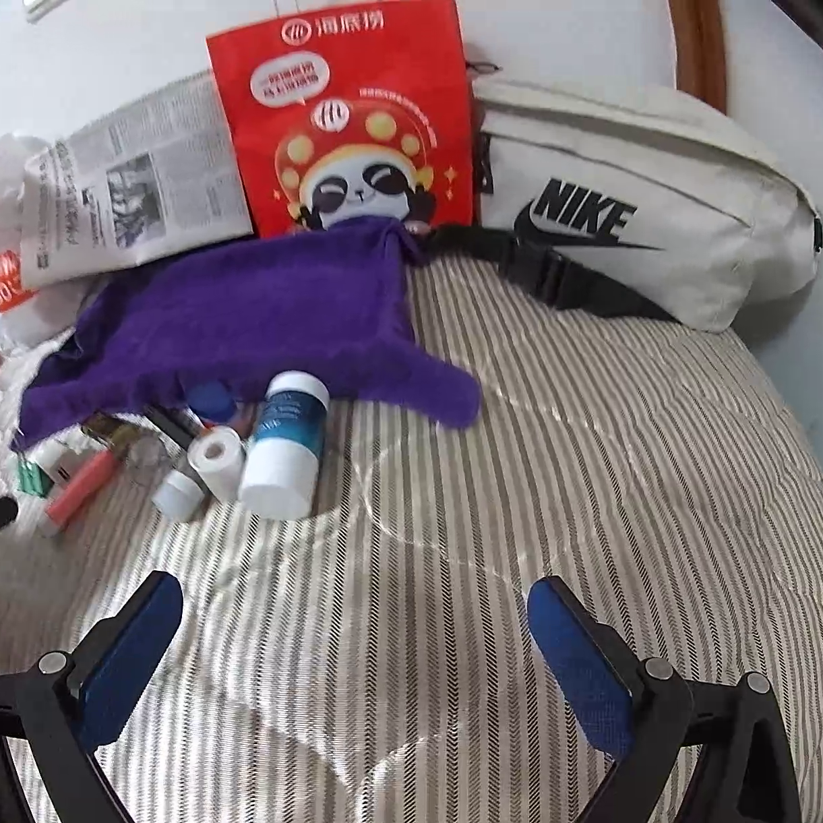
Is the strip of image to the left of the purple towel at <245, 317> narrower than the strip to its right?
Yes.
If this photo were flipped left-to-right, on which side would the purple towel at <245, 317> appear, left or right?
Right.
